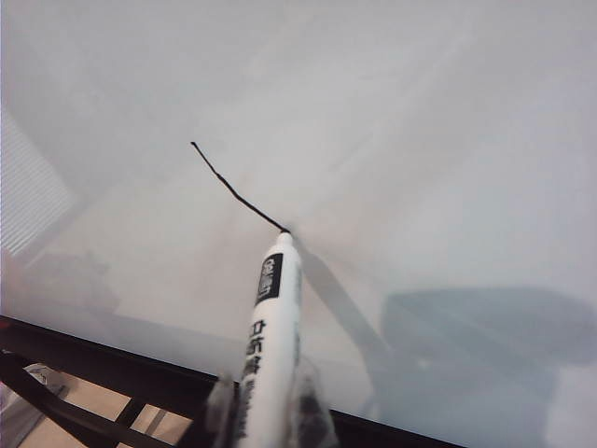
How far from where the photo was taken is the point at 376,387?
0.252m

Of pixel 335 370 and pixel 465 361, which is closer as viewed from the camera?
pixel 465 361

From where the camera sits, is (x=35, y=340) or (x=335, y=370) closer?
(x=335, y=370)

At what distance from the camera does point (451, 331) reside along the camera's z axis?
0.187 m

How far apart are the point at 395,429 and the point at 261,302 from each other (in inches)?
7.81

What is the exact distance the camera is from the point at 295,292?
139mm

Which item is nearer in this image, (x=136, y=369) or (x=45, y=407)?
(x=136, y=369)

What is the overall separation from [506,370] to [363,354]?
7.3 centimetres

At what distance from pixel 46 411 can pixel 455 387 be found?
1045 mm

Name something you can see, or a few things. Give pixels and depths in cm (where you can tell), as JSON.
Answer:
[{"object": "whiteboard", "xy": [420, 122]}, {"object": "short black stroke", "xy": [234, 191]}, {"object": "pen", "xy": [273, 337], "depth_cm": 11.5}]

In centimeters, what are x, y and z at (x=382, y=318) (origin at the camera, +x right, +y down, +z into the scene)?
(3.8, 4.6, 20.3)

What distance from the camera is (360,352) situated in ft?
0.762

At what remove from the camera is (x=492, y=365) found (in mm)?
187

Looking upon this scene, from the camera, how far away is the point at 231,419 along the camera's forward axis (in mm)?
82

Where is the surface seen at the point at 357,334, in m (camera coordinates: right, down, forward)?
(0.028, 0.059, 0.222)

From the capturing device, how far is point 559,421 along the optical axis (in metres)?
0.192

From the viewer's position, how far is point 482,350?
0.184 m

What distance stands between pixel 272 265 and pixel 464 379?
0.120 metres
